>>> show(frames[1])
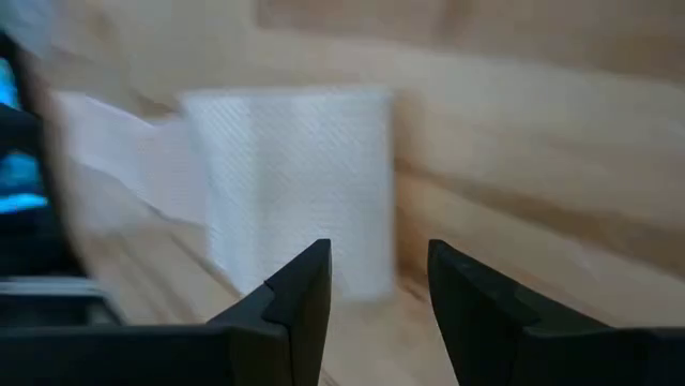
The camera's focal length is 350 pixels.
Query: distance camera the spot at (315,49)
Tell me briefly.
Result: Somewhere near 0.142 meters.
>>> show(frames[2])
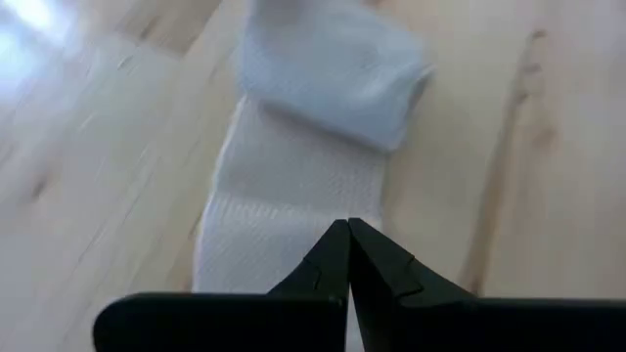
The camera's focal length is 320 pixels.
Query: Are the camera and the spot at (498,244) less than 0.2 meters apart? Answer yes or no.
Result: yes
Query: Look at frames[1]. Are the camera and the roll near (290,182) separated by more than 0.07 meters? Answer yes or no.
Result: yes
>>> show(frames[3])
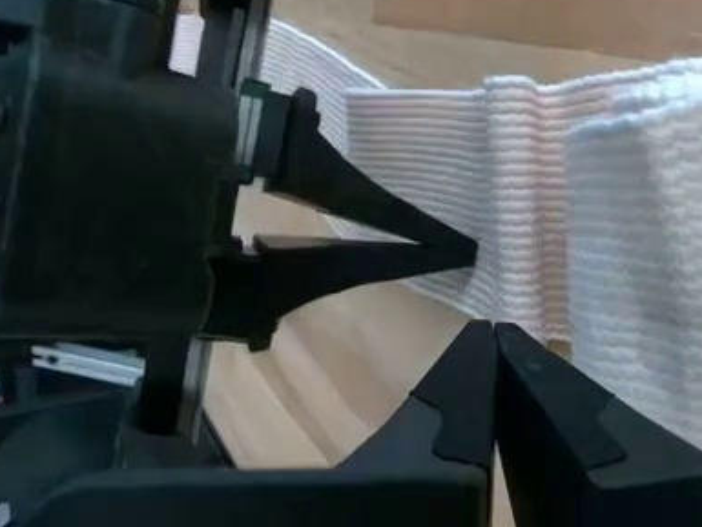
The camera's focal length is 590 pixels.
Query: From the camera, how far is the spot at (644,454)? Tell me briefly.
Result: Looks like 0.057 meters.
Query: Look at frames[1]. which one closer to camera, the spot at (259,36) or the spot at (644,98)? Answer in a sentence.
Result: The spot at (644,98) sits closer.
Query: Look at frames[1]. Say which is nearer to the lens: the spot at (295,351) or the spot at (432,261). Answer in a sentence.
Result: Pretty sure it's the spot at (295,351).
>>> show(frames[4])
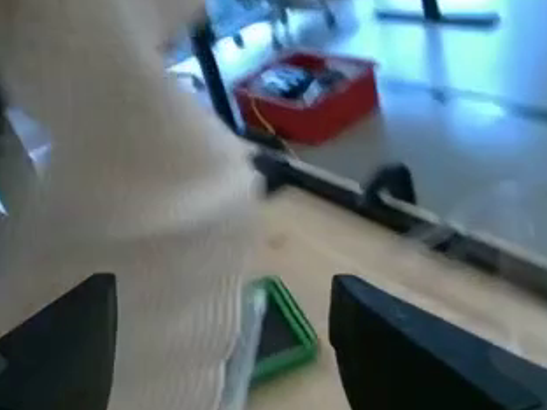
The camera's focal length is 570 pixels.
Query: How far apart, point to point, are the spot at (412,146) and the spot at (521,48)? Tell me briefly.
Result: Best guess: 0.890 meters.
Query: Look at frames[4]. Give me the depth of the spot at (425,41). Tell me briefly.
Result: Roughly 3.212 meters from the viewpoint.
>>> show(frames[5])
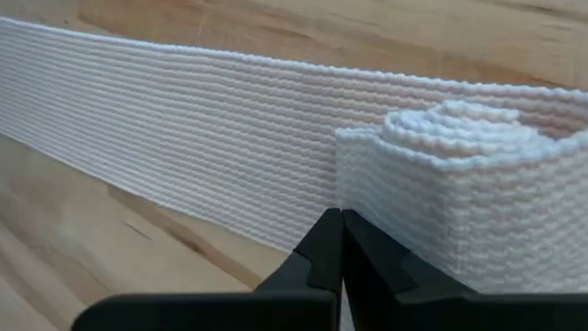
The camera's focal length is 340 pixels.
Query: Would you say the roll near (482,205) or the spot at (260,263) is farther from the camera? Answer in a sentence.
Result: The spot at (260,263) is more distant.
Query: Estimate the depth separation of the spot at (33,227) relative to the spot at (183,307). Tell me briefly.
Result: By about 0.208 meters.
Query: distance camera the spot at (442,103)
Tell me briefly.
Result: Approximately 0.098 meters.
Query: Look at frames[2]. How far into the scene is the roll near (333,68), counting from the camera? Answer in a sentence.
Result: It's 0.162 meters away.
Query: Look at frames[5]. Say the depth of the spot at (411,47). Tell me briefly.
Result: Roughly 0.101 meters.
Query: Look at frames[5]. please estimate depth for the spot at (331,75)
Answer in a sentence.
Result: Its depth is about 0.114 meters.
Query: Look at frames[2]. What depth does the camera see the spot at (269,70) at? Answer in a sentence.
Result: Its depth is about 0.163 meters.
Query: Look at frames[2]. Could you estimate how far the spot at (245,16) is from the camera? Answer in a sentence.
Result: It's about 0.183 meters away.
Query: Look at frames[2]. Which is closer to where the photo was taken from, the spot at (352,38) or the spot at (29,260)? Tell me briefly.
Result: the spot at (29,260)
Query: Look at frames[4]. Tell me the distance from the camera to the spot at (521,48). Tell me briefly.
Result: Looks like 2.839 meters.
